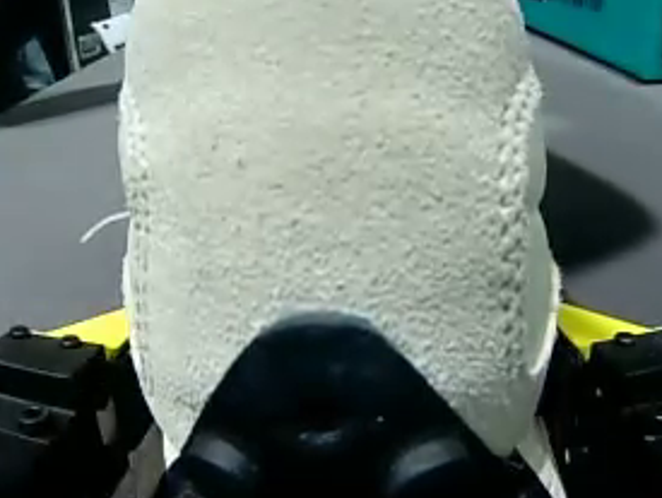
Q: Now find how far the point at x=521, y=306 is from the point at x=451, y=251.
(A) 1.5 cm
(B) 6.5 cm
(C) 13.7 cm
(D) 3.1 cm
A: (A) 1.5 cm
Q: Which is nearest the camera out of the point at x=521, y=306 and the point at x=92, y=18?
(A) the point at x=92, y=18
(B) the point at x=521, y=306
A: (B) the point at x=521, y=306
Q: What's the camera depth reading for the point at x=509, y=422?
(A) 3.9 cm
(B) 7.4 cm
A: (B) 7.4 cm
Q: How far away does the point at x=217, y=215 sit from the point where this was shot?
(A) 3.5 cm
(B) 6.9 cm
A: (B) 6.9 cm
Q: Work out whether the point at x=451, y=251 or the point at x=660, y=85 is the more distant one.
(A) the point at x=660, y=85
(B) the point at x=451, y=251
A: (A) the point at x=660, y=85
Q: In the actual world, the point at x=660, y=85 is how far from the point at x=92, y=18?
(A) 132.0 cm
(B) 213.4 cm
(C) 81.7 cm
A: (B) 213.4 cm
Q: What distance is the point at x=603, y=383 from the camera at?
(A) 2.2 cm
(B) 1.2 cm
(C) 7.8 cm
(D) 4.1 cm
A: (C) 7.8 cm
